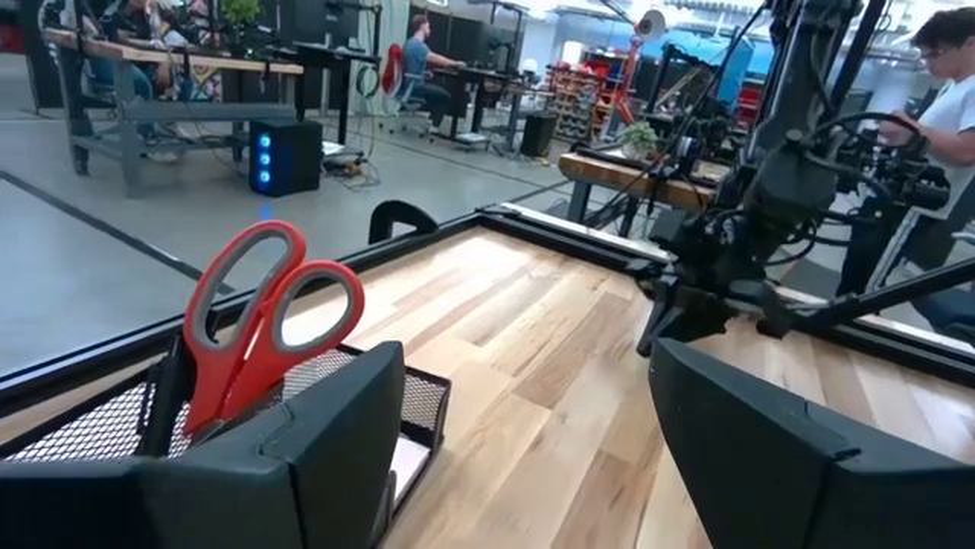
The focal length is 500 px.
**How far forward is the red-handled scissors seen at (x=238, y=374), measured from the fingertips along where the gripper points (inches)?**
3.8 inches

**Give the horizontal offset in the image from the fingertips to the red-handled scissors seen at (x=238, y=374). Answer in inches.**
left by 4.9 inches

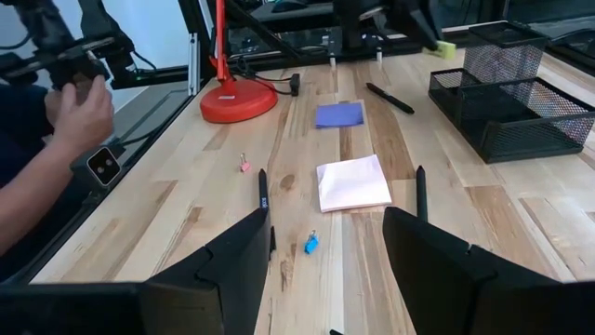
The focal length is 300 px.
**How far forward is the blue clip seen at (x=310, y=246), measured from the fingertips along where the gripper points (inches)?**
5.8 inches

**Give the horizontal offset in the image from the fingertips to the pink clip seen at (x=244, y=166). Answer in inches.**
left by 3.7 inches

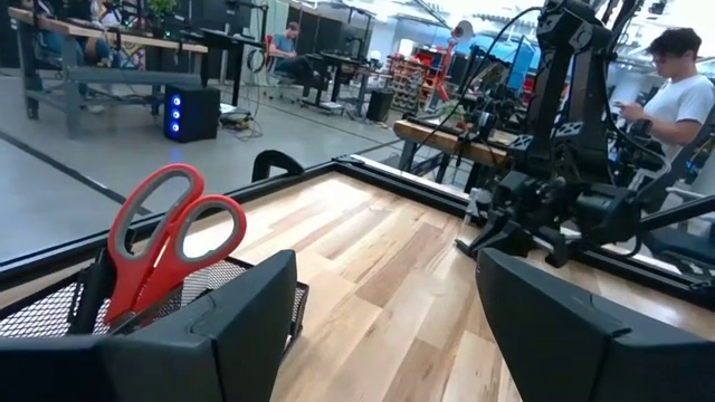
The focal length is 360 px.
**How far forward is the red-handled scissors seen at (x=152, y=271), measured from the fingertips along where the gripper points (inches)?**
3.7 inches

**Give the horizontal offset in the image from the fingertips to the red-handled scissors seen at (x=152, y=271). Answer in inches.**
left by 5.4 inches

